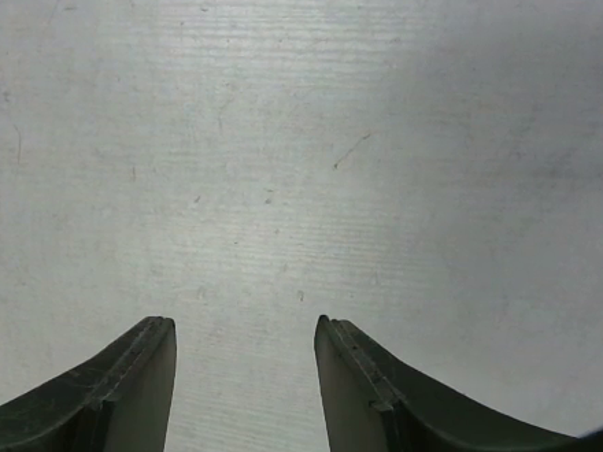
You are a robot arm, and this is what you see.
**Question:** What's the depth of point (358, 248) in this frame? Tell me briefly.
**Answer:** I'd estimate 26.2 cm.

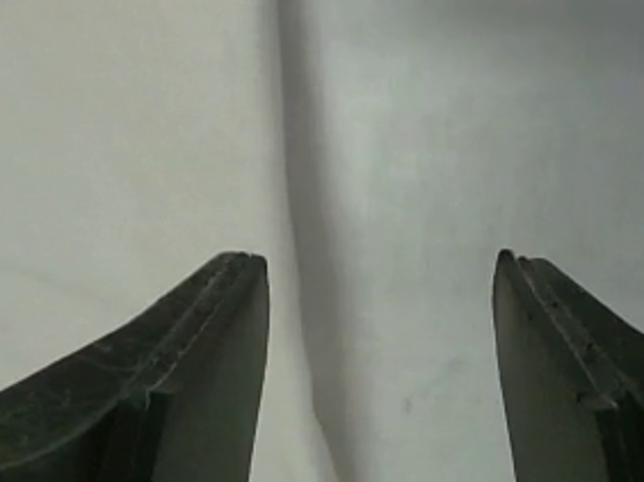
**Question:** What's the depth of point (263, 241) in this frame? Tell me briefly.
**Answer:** I'd estimate 23.7 cm.

